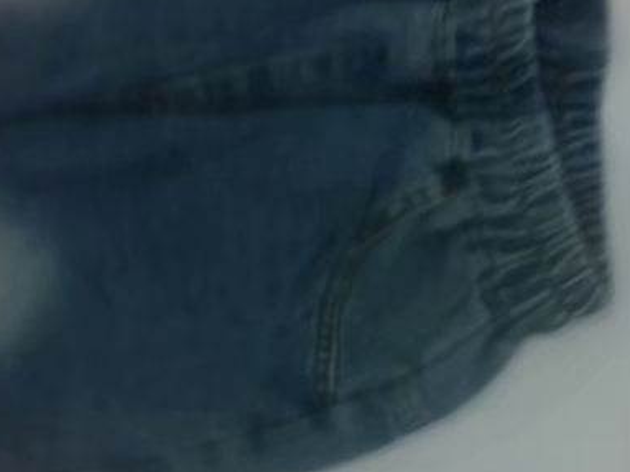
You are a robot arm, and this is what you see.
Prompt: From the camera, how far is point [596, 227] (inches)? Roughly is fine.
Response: about 16 in

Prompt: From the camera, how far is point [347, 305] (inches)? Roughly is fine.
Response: about 17 in

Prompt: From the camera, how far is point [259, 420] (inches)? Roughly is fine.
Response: about 16 in

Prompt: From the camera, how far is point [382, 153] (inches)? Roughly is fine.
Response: about 18 in

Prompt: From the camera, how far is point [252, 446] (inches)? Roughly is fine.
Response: about 16 in

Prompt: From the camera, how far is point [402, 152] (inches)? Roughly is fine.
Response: about 17 in

